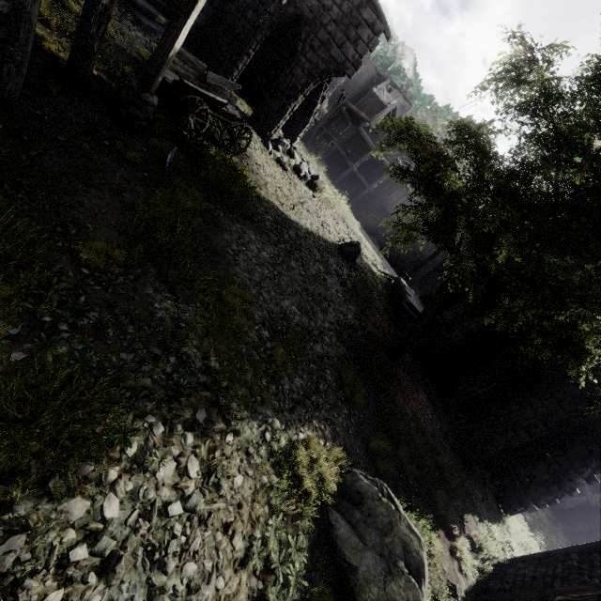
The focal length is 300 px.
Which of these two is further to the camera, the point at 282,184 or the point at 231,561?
the point at 282,184

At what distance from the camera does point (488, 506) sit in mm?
11430

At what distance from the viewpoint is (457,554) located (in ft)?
23.9

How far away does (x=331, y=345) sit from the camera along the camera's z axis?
8.73 meters

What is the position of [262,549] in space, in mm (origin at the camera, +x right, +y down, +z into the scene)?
(-501, 3281, 3955)

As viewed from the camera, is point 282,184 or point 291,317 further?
point 282,184

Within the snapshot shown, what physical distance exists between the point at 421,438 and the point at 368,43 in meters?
15.2

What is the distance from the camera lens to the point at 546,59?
22.6ft

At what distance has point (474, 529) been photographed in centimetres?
927

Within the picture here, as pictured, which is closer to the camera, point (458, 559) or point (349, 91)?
point (458, 559)

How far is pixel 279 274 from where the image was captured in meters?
8.77

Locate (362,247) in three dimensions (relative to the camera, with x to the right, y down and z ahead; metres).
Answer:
(4.18, -3.55, 20.11)

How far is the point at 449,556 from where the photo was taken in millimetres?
7219

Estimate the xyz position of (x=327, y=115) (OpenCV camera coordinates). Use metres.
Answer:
(2.15, -14.80, 24.09)

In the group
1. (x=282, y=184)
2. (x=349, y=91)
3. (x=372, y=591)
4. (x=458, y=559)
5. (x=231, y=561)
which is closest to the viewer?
(x=231, y=561)

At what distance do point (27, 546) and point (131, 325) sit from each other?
255cm

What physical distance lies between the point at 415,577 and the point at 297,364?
4.02 meters

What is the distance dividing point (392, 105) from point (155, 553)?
35.7m

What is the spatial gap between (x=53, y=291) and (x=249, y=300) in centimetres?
360

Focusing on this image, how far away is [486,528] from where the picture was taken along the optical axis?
33.0 ft

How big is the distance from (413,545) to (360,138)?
2945cm

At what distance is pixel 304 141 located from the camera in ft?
81.8

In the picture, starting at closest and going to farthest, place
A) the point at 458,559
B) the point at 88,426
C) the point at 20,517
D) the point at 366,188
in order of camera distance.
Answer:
the point at 20,517, the point at 88,426, the point at 458,559, the point at 366,188
